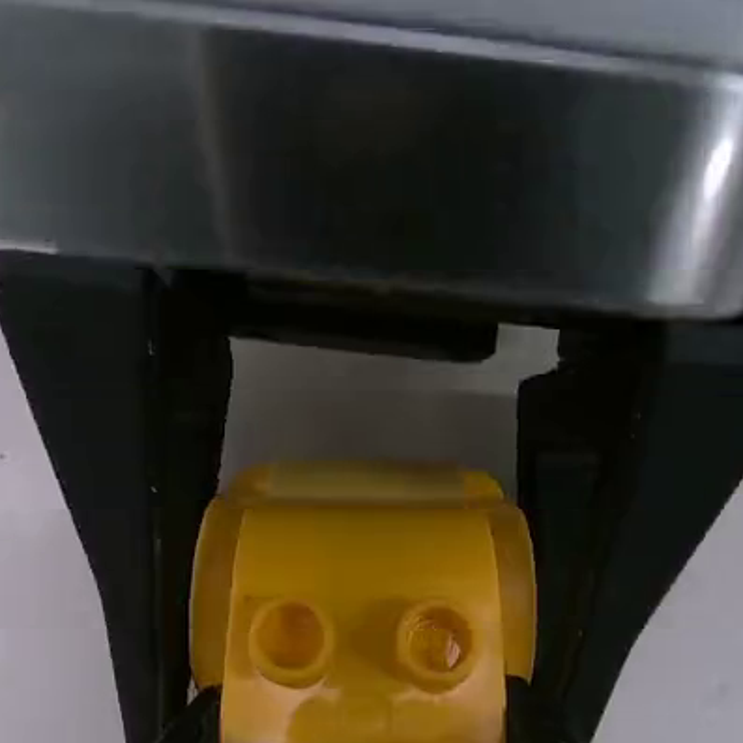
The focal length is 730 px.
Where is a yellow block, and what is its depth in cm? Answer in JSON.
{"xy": [364, 612], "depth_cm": 8.5}
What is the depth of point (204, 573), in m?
0.095
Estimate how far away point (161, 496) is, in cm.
9.4
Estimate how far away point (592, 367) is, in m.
0.100
